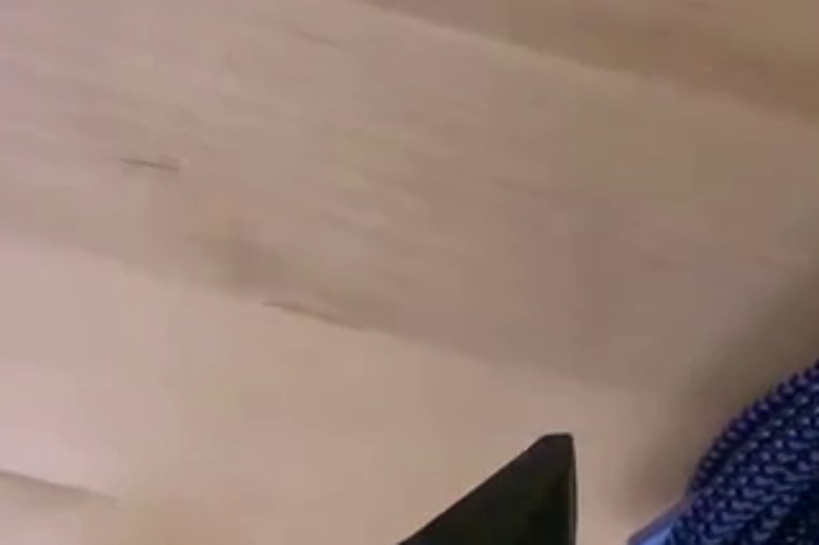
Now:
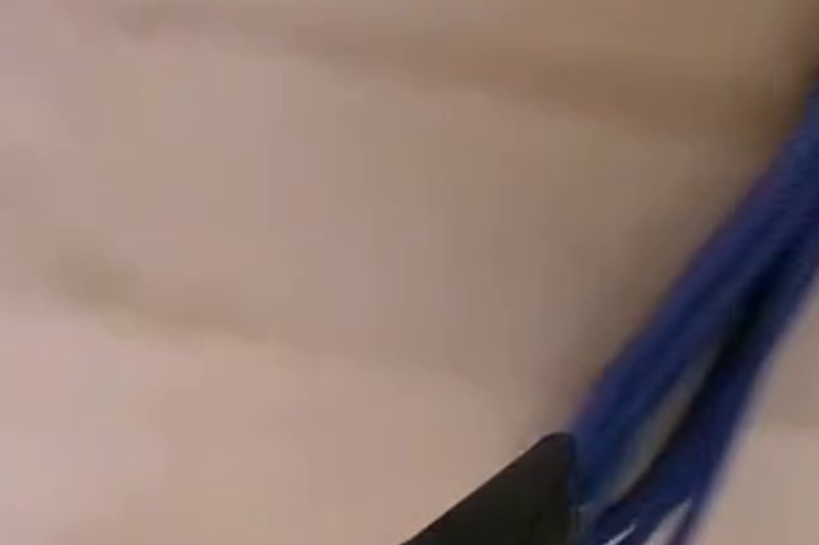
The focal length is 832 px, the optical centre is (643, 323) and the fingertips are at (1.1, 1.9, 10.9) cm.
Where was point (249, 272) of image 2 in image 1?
[398, 263]
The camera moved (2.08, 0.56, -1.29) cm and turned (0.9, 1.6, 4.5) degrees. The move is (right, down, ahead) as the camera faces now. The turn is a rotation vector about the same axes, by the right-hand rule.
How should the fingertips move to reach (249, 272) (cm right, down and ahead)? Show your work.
In image 1: (398, 263)
Lens distortion: small
With the camera's turn undone = (398, 263) rotated by (-0.9, -1.6, -4.5) degrees = (369, 296)
Disparity in x = 369 − 249 = 120 px
Pixels from centre = 369 − 643 = -274 px
Depth = (focal length × move right − pixels from centre × move ahead) / disparity = (832 × 2.08 − (-274) × (-1.29)) / 120 = (1730.56 − 353.46) / 120 = 1377.1 / 120 = 11.5 cm
Right of the camera = (x − centre x) × depth / focal length = (249 − 643) × 11.5 / 832 = -5.4 cm
Down from the camera = (y − centre y) × depth / focal length = (272 − 323) × 11.5 / 832 = -0.7 cm
Offset = (right, down, depth) − fingertips = (-5.4, -0.7, 11.5) − (1.1, 1.9, 10.9) = (-6.5, -2.6, 0.6) cm
Is that point where the fingertips would close? no
